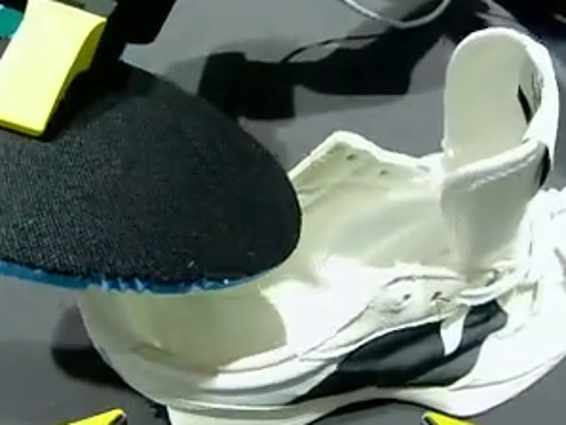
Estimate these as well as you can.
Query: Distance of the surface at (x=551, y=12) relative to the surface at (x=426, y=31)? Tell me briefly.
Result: Close to 115.0 inches.
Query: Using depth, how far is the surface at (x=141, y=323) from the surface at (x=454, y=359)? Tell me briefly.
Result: They're about 5.3 inches apart.
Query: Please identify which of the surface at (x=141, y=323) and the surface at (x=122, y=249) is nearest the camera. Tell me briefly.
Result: The surface at (x=122, y=249).
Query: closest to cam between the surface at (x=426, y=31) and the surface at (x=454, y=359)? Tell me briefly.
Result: That would be the surface at (x=454, y=359).
